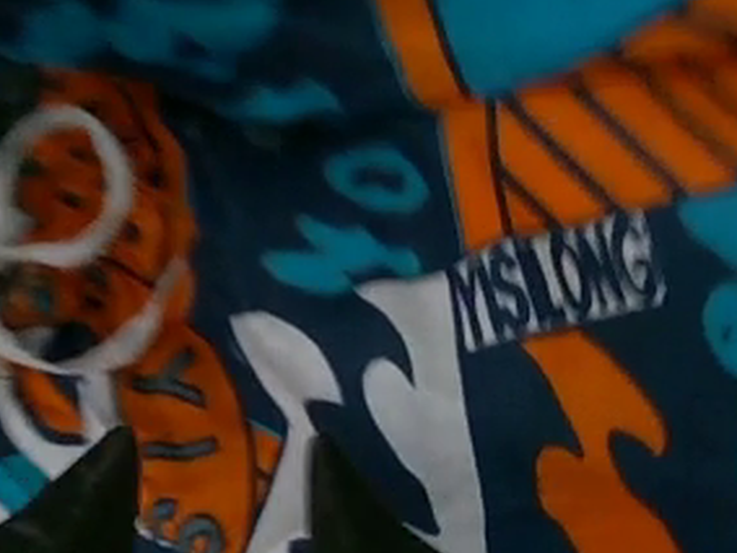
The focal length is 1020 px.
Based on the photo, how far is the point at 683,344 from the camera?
24.5 centimetres

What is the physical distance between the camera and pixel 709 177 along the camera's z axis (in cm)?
24.3

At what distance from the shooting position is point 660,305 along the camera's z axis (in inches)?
9.67

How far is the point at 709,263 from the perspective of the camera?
0.800ft

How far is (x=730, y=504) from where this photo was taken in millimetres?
244

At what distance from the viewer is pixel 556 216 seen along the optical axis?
0.809ft

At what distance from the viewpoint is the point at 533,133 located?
0.247 metres

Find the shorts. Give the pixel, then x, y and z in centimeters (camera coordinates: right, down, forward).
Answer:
(548, 229), at (4.2, -1.1, 24.7)

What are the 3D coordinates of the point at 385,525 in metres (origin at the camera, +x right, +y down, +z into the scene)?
(0.002, 0.026, 0.106)

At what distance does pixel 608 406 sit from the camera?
24.7 centimetres
